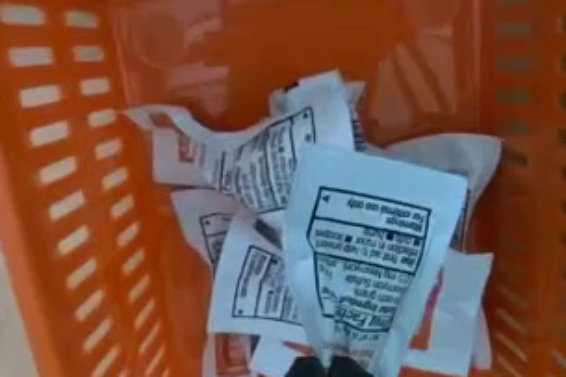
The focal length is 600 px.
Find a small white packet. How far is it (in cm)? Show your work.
Location: (253, 311)
Endpoints: (256, 333), (268, 237)
Size in the image = √((268 − 256)² + (333 − 237)²) = 97 px
Actual size ≈ 2.4 cm
Distance = focal length × actual size ÷ size in the image = 600 × 2.4 ÷ 97 = 14.8 cm
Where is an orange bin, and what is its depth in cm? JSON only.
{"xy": [509, 34], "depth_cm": 13.1}
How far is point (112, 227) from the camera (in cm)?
13.5
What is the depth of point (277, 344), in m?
0.153
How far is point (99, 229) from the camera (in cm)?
12.9
